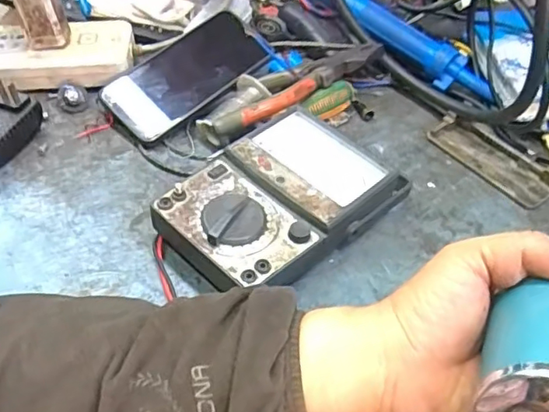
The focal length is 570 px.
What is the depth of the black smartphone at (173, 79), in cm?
54.1
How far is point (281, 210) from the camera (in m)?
0.42
